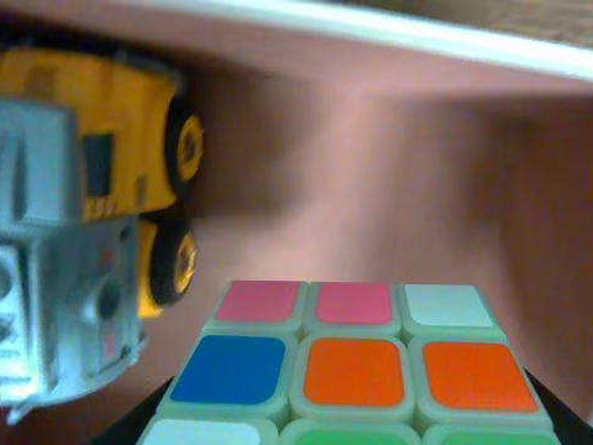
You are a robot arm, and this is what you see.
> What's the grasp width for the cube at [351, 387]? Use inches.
0.7 inches.
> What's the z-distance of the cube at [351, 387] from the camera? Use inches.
2.5 inches.
